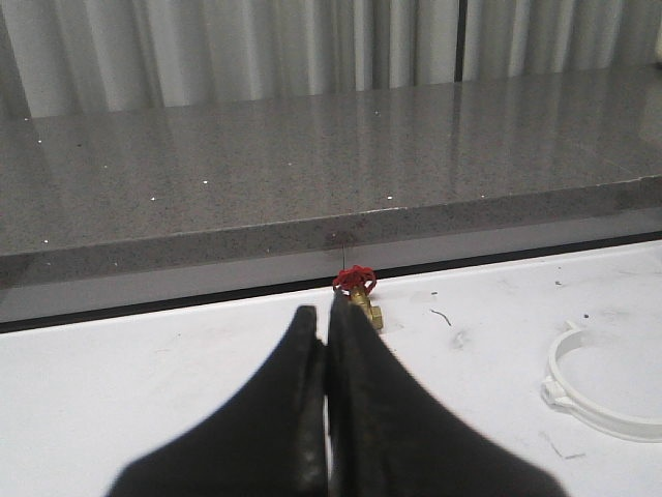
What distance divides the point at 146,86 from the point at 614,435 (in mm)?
1094

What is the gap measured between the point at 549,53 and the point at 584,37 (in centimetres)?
10.0

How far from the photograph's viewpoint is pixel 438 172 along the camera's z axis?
69.1 centimetres

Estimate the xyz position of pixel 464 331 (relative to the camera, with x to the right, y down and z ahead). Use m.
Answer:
(0.140, 0.111, 0.534)

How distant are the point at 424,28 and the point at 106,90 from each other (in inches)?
28.51

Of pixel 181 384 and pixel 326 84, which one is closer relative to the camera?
pixel 181 384

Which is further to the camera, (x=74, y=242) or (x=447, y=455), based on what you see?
(x=74, y=242)

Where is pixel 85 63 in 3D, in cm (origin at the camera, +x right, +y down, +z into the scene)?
(-52.6, -34.5, 109.0)

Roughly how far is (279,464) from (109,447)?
43.6cm

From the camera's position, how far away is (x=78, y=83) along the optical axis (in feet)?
3.64

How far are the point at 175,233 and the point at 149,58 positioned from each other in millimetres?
701

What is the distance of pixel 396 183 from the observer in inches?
26.06

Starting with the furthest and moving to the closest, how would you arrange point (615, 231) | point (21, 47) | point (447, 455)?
1. point (21, 47)
2. point (615, 231)
3. point (447, 455)

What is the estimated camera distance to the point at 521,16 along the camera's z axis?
1175mm

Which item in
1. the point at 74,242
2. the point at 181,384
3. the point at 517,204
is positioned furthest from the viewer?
the point at 517,204

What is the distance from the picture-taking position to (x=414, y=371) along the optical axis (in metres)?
0.49

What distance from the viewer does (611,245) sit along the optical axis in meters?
0.67

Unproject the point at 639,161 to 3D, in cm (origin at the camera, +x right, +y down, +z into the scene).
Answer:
(40.9, -8.6, 68.0)

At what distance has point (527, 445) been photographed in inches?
16.01

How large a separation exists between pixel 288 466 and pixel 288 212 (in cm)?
54.2

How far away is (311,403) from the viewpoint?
0.273 ft

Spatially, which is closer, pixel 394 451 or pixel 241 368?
pixel 394 451

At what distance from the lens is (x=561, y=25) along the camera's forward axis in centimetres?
121.0
